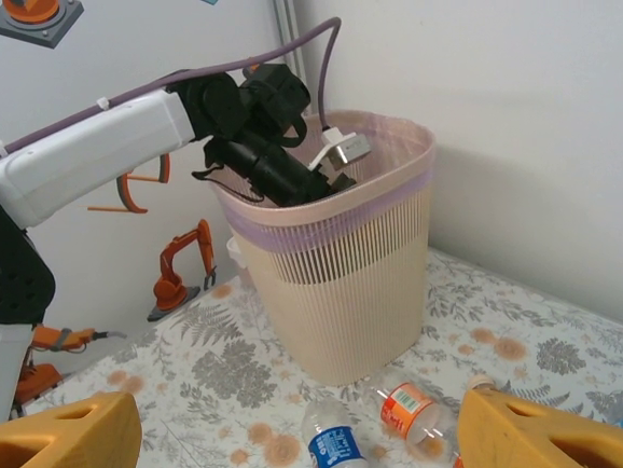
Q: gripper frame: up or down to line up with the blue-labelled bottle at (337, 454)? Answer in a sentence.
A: To aim directly at the blue-labelled bottle at (337, 454), the end effector must shift, in its own frame, down.
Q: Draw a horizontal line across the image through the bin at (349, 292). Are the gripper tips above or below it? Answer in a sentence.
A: In the image, the gripper tips are below the bin at (349, 292).
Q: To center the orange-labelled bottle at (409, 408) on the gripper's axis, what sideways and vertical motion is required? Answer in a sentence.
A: You'd move 5.0 in to the right and 11.6 in down.
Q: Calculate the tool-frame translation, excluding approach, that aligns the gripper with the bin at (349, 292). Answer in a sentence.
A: The alignment correction needed for the bin at (349, 292) in the gripper frame is 2.4 in to the right and 7.1 in down.
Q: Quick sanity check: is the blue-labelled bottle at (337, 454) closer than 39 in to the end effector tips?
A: Yes.
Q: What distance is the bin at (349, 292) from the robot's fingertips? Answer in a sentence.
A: Distance is 15.8 in.
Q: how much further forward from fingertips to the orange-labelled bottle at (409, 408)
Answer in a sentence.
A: I'd say 11.3 in.
